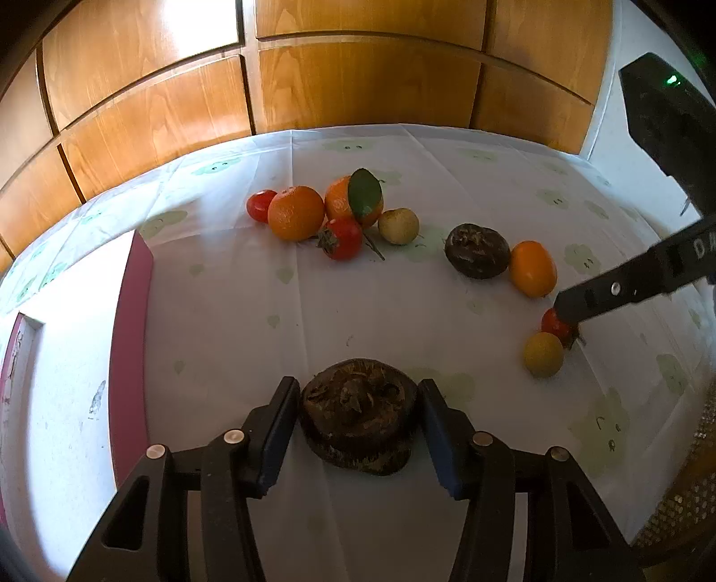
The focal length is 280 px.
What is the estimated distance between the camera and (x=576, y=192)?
0.291m

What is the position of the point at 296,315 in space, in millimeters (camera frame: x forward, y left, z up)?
(146, 32, -2)

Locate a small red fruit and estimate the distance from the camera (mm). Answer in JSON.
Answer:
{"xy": [261, 205], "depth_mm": 183}

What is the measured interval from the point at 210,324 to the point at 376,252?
0.371ft

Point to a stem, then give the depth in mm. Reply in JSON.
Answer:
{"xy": [375, 248], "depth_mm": 179}

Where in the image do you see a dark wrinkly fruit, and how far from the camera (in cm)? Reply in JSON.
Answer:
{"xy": [357, 421], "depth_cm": 8.7}

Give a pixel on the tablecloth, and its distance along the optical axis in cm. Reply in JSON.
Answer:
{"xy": [224, 314], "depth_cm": 14.5}

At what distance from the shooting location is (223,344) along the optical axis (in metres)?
0.133

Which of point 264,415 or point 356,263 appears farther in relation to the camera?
point 356,263

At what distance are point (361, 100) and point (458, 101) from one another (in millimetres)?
176

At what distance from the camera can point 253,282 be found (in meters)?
0.160

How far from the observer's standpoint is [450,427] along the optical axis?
0.082 metres

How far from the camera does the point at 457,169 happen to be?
0.272 m

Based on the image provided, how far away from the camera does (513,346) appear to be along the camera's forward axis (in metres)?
0.139

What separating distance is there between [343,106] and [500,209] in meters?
0.295

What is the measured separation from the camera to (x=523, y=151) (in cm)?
36.0

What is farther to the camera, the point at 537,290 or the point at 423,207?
the point at 423,207

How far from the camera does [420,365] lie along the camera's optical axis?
0.132 meters

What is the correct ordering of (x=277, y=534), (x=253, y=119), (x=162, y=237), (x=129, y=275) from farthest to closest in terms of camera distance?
(x=253, y=119), (x=162, y=237), (x=129, y=275), (x=277, y=534)

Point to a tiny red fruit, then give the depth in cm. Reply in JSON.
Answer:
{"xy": [554, 323], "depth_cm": 12.9}

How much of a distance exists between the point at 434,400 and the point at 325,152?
0.956 feet

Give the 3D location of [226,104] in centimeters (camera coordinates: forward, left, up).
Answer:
(29.0, 19.4, 30.9)

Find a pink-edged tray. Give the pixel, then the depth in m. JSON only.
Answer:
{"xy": [130, 314], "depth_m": 0.118}
